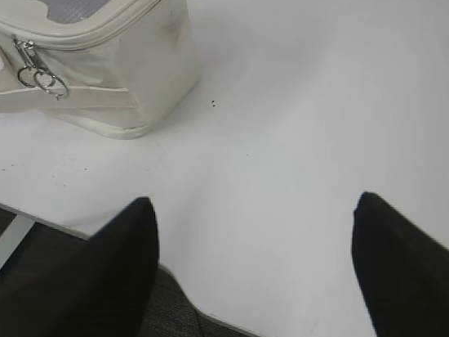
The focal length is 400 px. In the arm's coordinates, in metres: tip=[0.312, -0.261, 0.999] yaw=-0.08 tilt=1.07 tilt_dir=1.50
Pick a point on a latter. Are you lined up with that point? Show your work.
Latter: pixel (44, 77)
Going straight down, the gripper lands: below the image
Offset right in the image ≈ -0.193 m
Offset up in the image ≈ 0.223 m
Image right, in the arm's axes = (cos(yaw), sin(yaw)) = (cos(-0.08), sin(-0.08)) = (0.997, -0.080)
Image up, in the arm's axes = (-sin(yaw), cos(yaw)) = (0.080, 0.997)
Move = offset right * image right + offset up * image up = -0.193 * (0.997, -0.080) + 0.223 * (0.080, 0.997) = (-0.175, 0.238) m
New position = tip + move = (0.312, -0.261) + (-0.175, 0.238) = (0.137, -0.023) m
Distance to move = sqrt((-0.175)^2 + 0.238^2) = 0.295 m
Lined up (within 0.02 m)? 0.295 >= 0.02, so no
